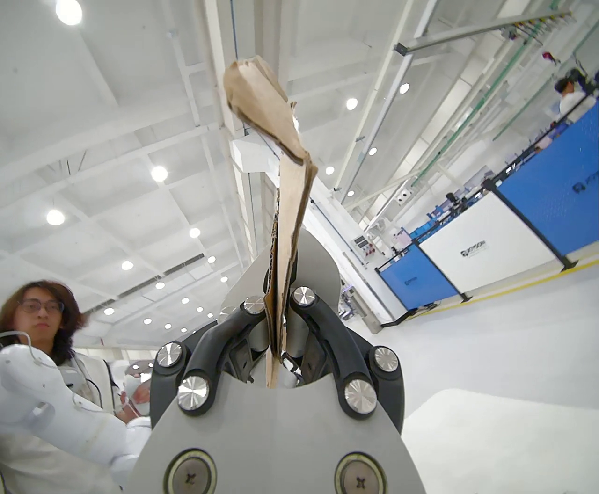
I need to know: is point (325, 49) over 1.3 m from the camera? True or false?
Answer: True
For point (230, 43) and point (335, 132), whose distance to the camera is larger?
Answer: point (335, 132)
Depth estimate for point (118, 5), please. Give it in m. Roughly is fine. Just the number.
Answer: 1.9
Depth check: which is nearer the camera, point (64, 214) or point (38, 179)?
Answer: point (38, 179)
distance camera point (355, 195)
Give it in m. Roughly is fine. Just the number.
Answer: 6.3
